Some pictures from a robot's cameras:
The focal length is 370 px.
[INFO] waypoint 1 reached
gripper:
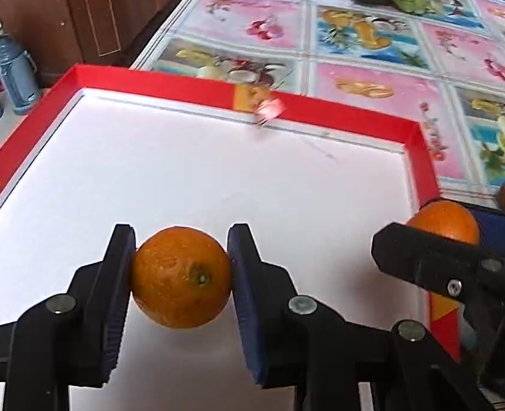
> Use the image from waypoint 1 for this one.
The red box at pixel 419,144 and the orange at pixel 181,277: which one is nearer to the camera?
the orange
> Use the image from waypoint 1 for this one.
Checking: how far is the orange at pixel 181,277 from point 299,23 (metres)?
That's roughly 0.362 m.
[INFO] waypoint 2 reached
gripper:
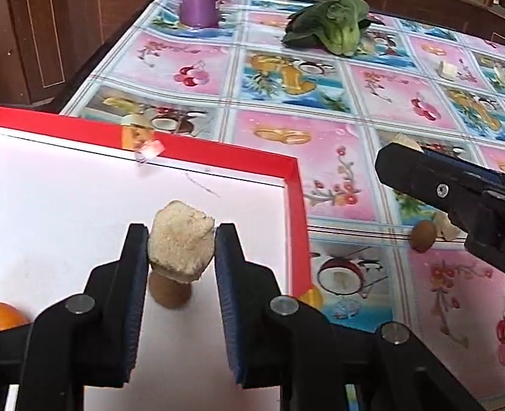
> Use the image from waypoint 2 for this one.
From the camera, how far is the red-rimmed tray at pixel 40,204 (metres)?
It's roughly 0.223 m from the lens.
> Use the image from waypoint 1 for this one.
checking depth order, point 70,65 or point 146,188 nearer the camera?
Looks like point 146,188.
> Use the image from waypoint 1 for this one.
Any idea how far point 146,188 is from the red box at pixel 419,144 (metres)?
Around 0.180 m.
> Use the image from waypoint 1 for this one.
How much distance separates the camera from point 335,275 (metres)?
Approximately 0.189 m.
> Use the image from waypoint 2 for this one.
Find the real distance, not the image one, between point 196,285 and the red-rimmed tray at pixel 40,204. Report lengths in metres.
roughly 0.122 m
